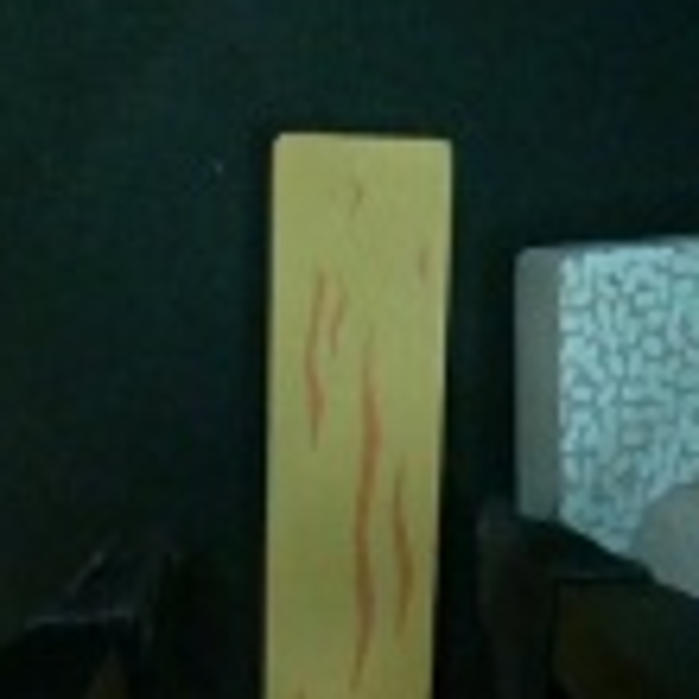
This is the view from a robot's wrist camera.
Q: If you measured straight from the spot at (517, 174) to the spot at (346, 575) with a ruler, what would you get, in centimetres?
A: Around 5.2 centimetres, point to point.
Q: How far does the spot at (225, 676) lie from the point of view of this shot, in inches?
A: The camera is 6.0 inches from the spot at (225, 676).
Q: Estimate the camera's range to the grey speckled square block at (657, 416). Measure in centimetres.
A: I'd estimate 13.7 centimetres.
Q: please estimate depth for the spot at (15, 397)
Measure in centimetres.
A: Around 14.9 centimetres.
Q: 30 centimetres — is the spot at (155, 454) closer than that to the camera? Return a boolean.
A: True
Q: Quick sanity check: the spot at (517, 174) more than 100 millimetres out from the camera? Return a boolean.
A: True
